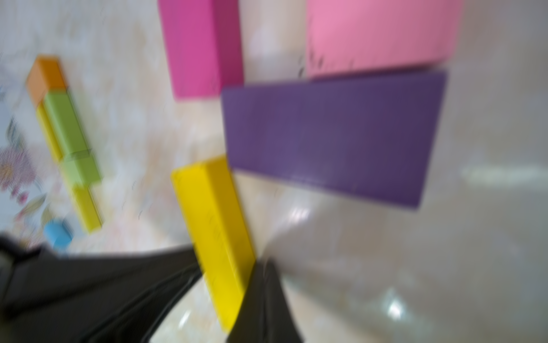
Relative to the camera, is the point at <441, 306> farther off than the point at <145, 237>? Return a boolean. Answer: false
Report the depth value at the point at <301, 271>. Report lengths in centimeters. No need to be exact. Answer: around 9 cm
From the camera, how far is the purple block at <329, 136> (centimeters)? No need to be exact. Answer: around 5 cm
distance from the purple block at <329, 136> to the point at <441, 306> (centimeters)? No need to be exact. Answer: around 6 cm
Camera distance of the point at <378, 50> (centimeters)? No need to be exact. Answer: around 4 cm
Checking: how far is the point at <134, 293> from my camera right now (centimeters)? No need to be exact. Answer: around 8 cm
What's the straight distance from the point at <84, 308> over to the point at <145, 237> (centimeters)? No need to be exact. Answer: around 11 cm
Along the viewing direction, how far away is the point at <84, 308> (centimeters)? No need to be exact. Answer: around 8 cm
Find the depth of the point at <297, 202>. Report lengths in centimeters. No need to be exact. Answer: around 8 cm
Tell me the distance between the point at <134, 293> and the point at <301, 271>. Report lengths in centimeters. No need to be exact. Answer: around 7 cm
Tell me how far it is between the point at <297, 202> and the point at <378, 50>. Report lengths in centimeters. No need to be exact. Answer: around 5 cm
